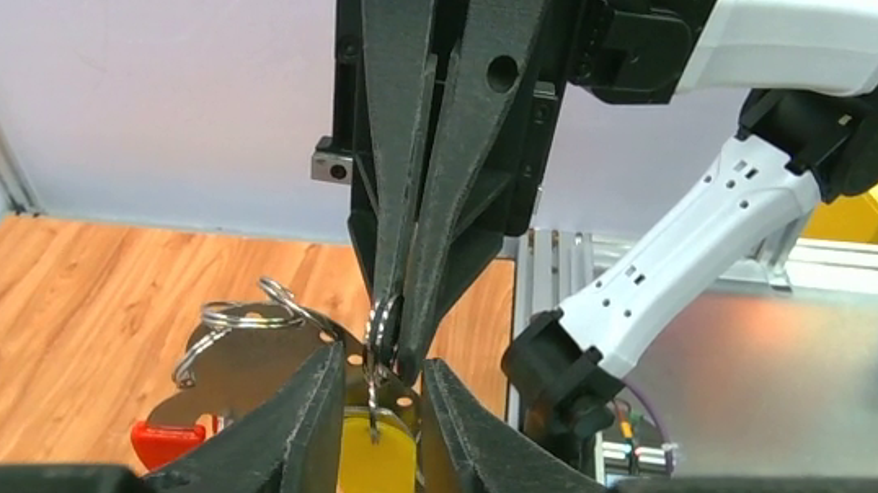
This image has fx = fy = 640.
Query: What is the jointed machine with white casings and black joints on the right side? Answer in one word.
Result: Robot
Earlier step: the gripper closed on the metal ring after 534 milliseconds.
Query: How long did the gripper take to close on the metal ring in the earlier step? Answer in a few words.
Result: 534 milliseconds
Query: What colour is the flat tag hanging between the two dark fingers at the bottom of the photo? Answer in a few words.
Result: Bright yellow
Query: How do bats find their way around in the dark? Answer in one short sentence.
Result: Many bats make high-pitched calls and listen for the echoes.
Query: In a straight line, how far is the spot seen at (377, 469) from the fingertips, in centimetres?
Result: 3.0 cm
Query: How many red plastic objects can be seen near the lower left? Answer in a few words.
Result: Just one
